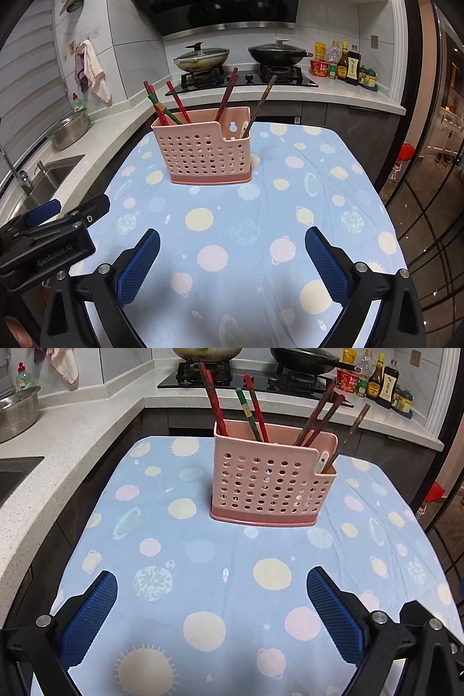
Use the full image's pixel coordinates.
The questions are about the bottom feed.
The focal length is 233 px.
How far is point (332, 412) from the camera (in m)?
0.265
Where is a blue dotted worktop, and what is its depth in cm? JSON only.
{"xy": [202, 559], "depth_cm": 31.5}
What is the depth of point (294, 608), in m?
0.260
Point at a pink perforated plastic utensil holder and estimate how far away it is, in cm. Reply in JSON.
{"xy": [272, 487], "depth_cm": 31.8}
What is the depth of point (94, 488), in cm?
46.0
